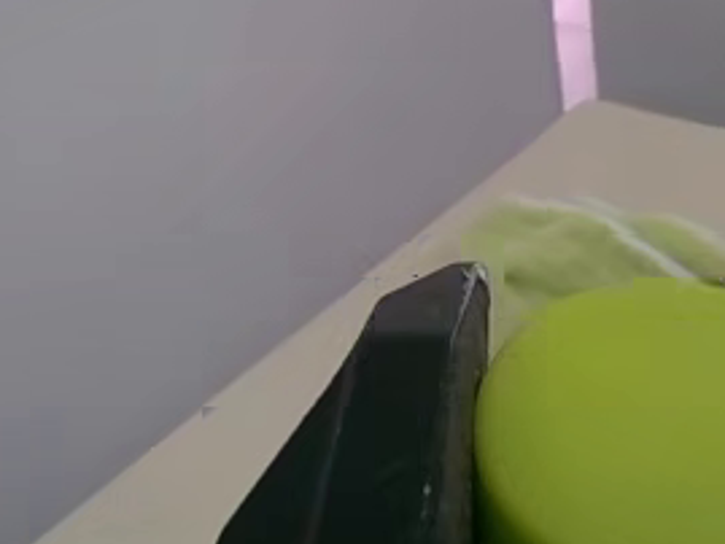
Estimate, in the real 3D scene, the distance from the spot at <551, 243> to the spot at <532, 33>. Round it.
Approximately 44 centimeters

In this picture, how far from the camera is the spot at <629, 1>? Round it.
Approximately 97 centimeters

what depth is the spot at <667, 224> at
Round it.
Approximately 59 centimeters

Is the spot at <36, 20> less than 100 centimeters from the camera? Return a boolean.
True

